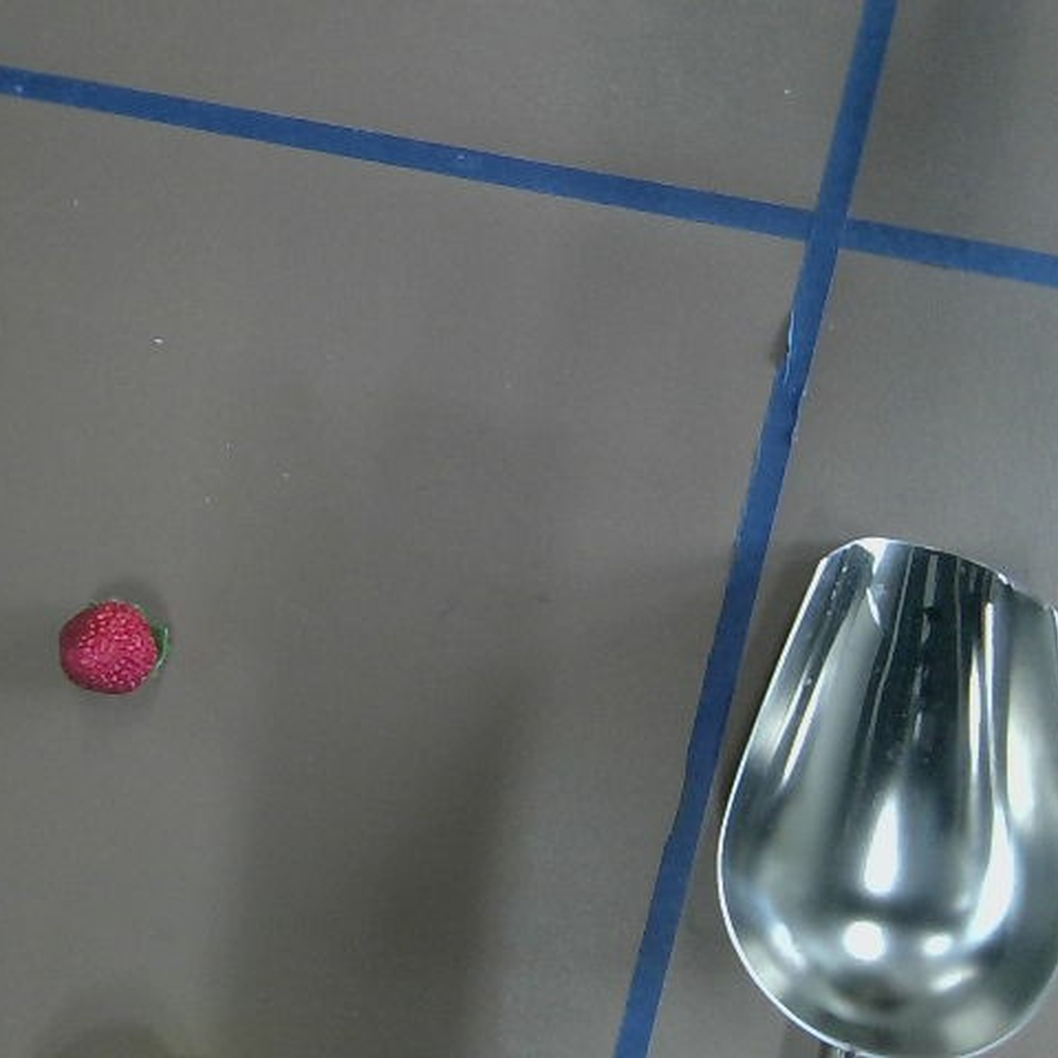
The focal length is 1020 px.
Operator: The strawberry width? Answer in cm.
Robot: 4 centimeters
Operator: Estimate the camera's range to the strawberry. Answer in cm.
Robot: 34 centimeters
Operator: What is the depth value of the metal scoop? Answer in cm.
Robot: 31 centimeters
